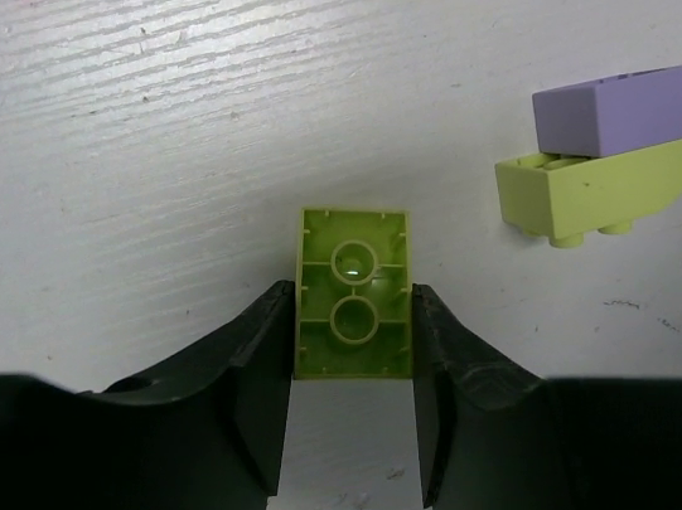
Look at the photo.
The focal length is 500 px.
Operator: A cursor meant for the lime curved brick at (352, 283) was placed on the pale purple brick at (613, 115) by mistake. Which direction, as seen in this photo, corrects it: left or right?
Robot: left
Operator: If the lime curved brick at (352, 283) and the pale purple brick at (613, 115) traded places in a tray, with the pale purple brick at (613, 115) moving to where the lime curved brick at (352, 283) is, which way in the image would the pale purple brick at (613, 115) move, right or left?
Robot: left
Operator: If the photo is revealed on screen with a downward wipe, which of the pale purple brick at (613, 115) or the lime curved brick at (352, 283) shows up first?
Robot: the pale purple brick
